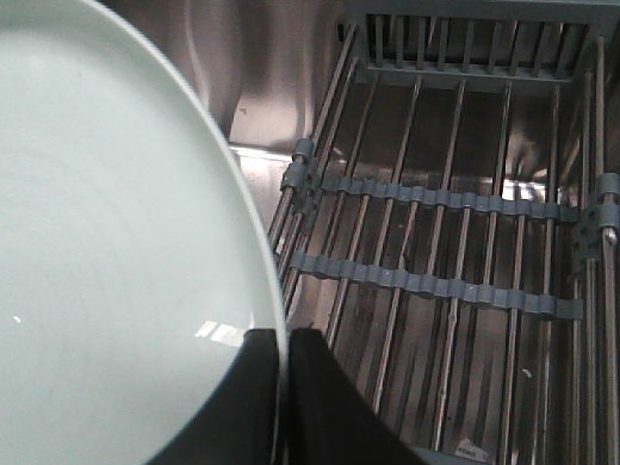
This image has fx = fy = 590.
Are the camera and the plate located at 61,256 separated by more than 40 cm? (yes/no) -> No
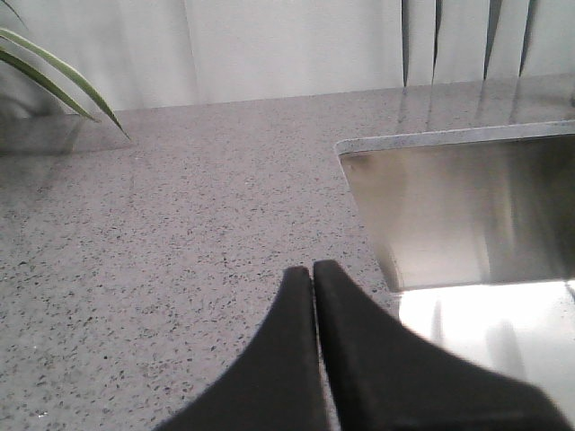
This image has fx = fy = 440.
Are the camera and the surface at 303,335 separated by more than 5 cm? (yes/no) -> Yes
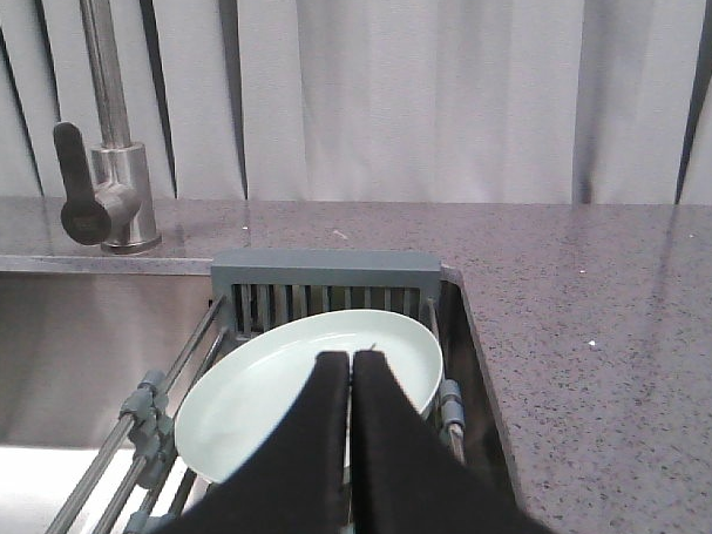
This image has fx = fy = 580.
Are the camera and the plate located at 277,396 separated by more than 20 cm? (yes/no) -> Yes
